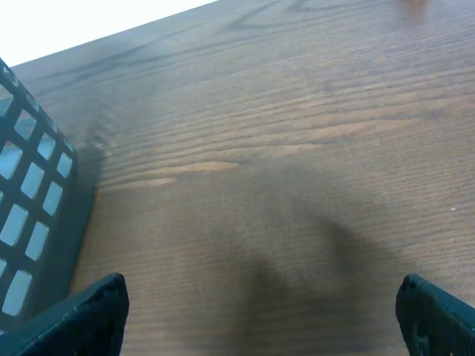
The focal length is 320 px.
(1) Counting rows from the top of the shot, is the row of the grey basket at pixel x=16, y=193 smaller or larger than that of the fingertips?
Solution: The row number is smaller for the grey basket at pixel x=16, y=193.
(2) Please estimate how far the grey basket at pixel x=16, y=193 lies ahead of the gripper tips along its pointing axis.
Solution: Something like 4.4 inches.
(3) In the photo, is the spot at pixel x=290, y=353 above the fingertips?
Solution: No.
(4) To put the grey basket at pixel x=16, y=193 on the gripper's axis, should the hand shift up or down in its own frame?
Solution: Shift down.
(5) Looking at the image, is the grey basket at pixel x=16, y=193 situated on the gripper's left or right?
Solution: Left, no doubt.
